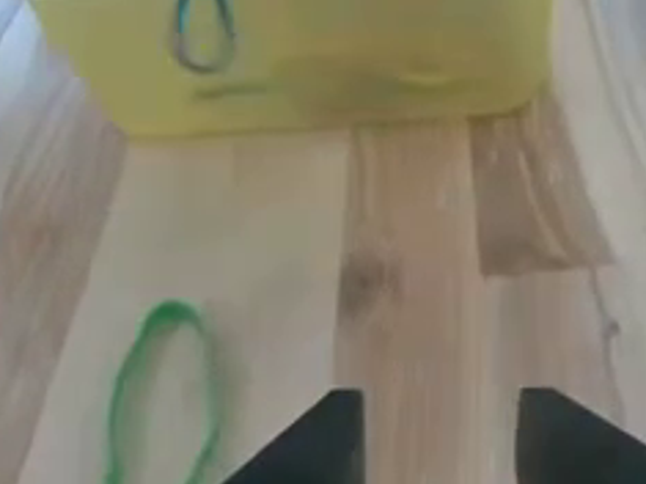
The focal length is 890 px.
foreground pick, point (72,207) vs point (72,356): point (72,356)
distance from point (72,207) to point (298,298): 105 mm
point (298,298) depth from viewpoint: 278 mm
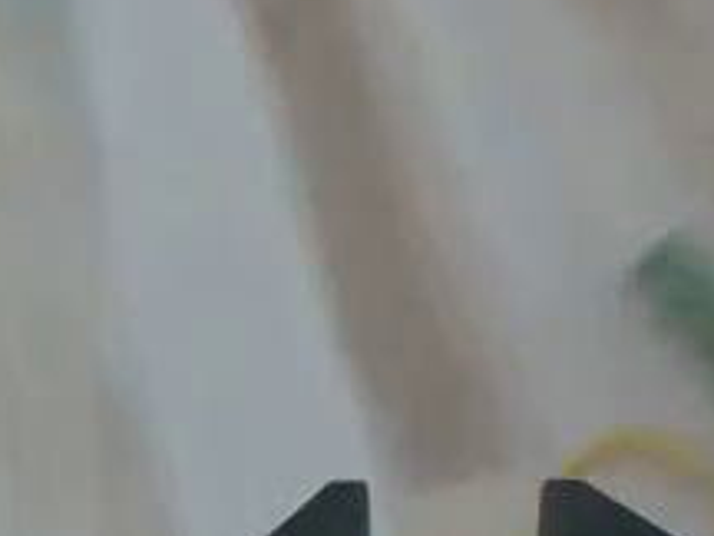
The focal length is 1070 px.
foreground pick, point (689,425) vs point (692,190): point (689,425)
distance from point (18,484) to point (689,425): 147 mm
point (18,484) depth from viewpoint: 216 mm
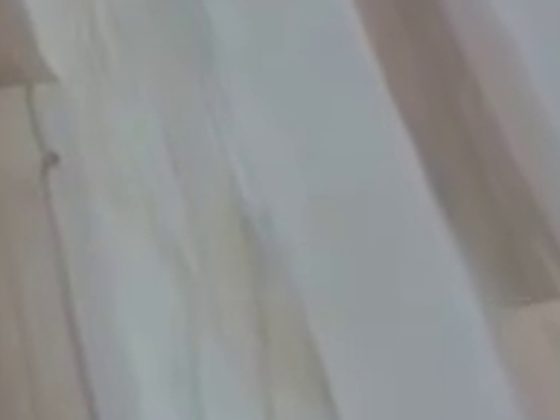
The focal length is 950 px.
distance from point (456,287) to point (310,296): 38 mm
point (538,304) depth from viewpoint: 245 mm
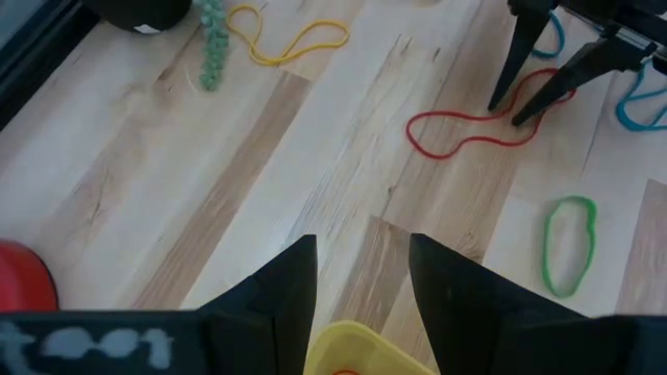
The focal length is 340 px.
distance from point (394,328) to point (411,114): 164 mm
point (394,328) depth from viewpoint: 224 mm
